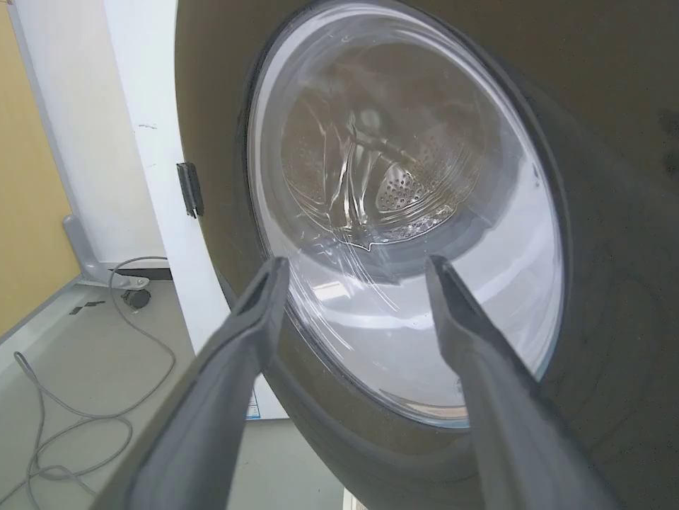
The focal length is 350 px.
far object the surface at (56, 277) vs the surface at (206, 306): surface at (56, 277)
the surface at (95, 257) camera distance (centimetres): 106.5
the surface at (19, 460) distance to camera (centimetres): 63.2
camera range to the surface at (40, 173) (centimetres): 88.8
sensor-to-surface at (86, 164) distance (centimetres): 95.3
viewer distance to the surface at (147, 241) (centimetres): 107.2
